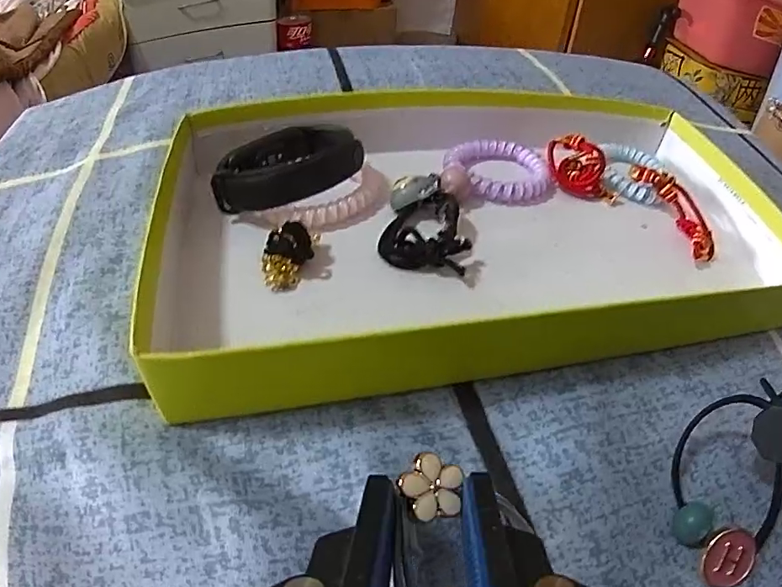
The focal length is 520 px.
Question: Could a parallel gripper set to 2.6 centimeters close around the cream flower charm located at (430, 485)?
[A] Yes
[B] No
Answer: A

Question: What is the true 3D distance from the lime-green tray located at (570, 281) to the cream flower charm located at (430, 485)?
[A] 7 centimeters
[B] 11 centimeters
Answer: B

Question: How far from the camera would you say the black wristband located at (286, 166) is?
[A] 10 centimeters
[B] 5 centimeters
[C] 19 centimeters
Answer: C

